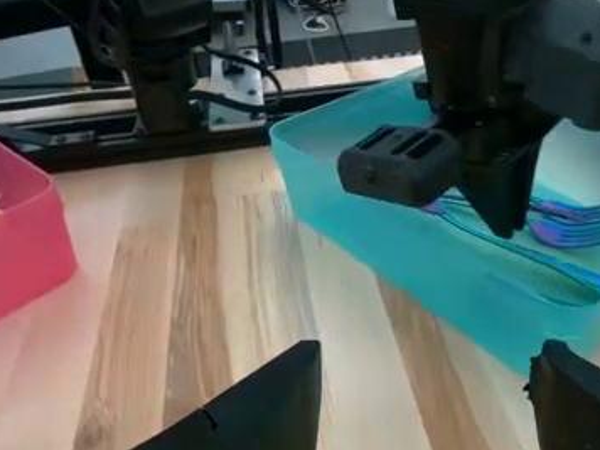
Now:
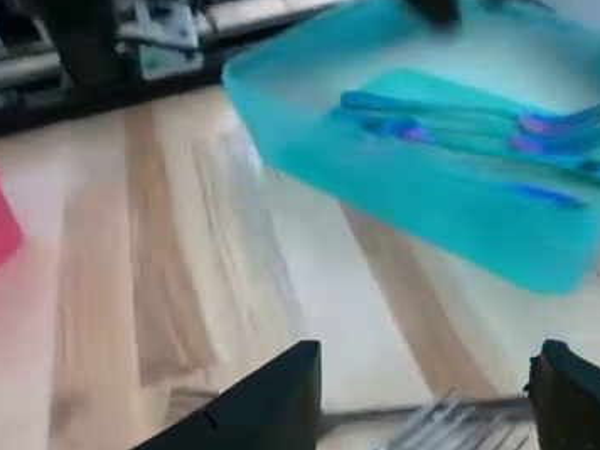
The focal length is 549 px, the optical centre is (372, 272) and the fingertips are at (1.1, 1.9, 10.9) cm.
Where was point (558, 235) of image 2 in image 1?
[555, 324]
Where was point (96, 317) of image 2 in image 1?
[132, 353]
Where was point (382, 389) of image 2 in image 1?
out of view
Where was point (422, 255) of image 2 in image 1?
[447, 338]
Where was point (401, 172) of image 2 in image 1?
[425, 249]
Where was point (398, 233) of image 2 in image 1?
[427, 313]
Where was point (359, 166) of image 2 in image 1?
[389, 238]
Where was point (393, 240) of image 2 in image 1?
[422, 319]
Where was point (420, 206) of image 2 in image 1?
[442, 285]
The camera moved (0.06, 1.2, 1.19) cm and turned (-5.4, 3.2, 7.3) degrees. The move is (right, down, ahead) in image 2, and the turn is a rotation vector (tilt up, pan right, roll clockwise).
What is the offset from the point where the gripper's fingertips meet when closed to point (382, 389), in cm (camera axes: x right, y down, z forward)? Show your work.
In image 1: out of view, so can't triangulate
Depth ≈ 26.1 cm
Right of the camera = (x - centre x) × depth / focal length = (382 - 372) × 26.1 / 549 = 0.5 cm
Down from the camera = (y - centre y) × depth / focal length = (389 - 272) × 26.1 / 549 = 5.6 cm
Offset = (right, down, depth) - fingertips = (0.5, 5.6, 26.1) - (1.1, 1.9, 10.9) = (-0.6, 3.7, 15.2) cm
Between the fingers? no
